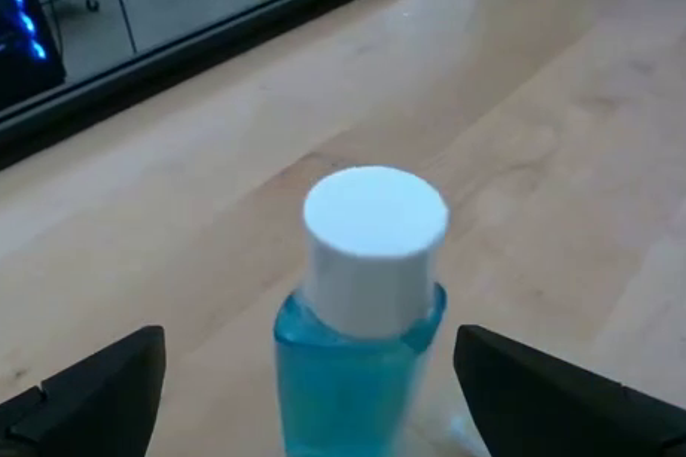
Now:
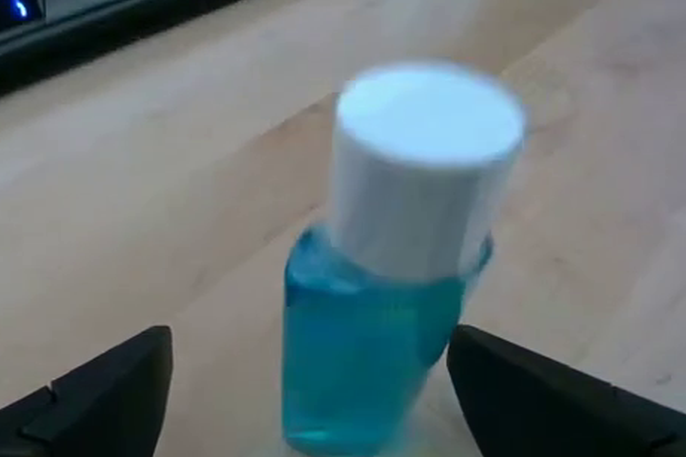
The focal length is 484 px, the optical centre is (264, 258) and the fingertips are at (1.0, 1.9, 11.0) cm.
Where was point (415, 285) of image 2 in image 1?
[380, 340]
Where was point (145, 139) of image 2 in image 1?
[158, 191]
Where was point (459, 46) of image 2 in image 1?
[447, 87]
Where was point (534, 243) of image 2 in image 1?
[514, 277]
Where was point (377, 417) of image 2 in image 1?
[365, 446]
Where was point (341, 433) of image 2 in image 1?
out of view
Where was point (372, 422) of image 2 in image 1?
[361, 450]
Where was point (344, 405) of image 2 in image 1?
[331, 436]
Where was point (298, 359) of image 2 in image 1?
[288, 399]
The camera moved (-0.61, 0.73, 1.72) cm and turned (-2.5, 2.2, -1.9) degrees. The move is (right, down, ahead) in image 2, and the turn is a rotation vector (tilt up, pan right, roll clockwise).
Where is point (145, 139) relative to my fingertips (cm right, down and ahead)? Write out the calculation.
Match in image 1: (158, 191)
Lens distortion: small
Without the rotation = (158, 191) rotated by (2.5, -2.2, 1.9) degrees = (140, 165)
Shift in y = 165 − 139 = 26 px
Pixels from centre = 165 − 258 = -93 px
Depth = (focal length × move down − pixels from centre × move ahead) / shift = (484 × 0.73 − (-93) × 1.72) / 26 = (353.32 − (-159.96)) / 26 = 513.28 / 26 = 19.7 cm
Right of the camera = (x − centre x) × depth / focal length = (145 − 264) × 19.7 / 484 = -4.8 cm
Down from the camera = (y − centre y) × depth / focal length = (139 − 258) × 19.7 / 484 = -4.8 cm
From the fingertips = (right, down, depth) − fingertips = (-4.8, -4.8, 19.7) − (1.0, 1.9, 11.0) = (-5.8, -6.7, 8.7) cm
Between the fingers? no
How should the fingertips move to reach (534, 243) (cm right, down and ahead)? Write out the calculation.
Match in image 1: (514, 277)
Lens distortion: small
Without the rotation = (514, 277) rotated by (2.5, -2.2, 1.9) degrees = (490, 264)
Shift in x = 490 − 534 = -44 px
Pixels from centre = 490 − 264 = 226 px
Depth = (focal length × move right − pixels from centre × move ahead) / shift = (484 × (-0.61) − 226 × 1.72) / (-44) = (-295.24 − 388.72) / (-44) = -683.96 / (-44) = 15.5 cm
Right of the camera = (x − centre x) × depth / focal length = (534 − 264) × 15.5 / 484 = 8.6 cm
Down from the camera = (y − centre y) × depth / focal length = (243 − 258) × 15.5 / 484 = -0.5 cm
From the fingertips = (right, down, depth) − fingertips = (8.6, -0.5, 15.5) − (1.0, 1.9, 11.0) = (7.6, -2.4, 4.5) cm
Between the fingers? no
